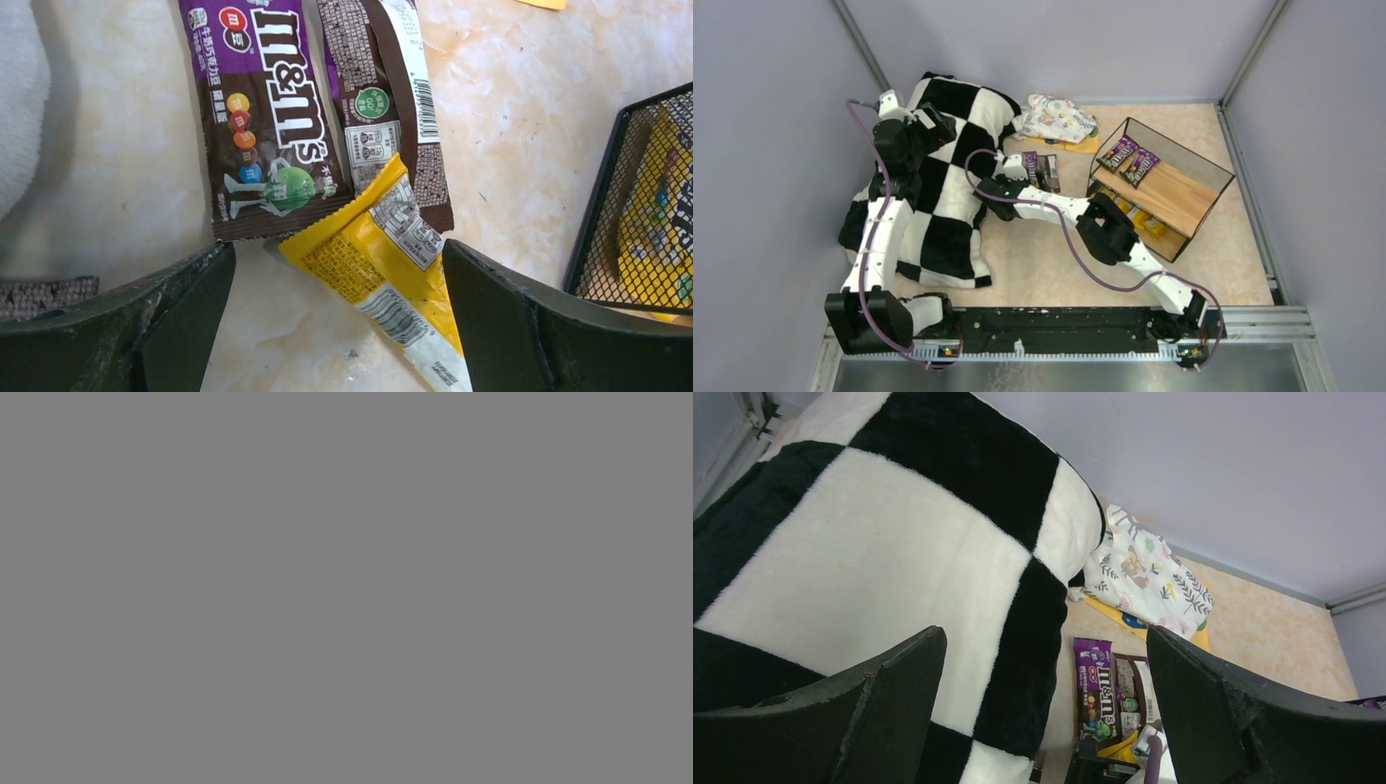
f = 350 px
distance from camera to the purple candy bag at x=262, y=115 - 6 in
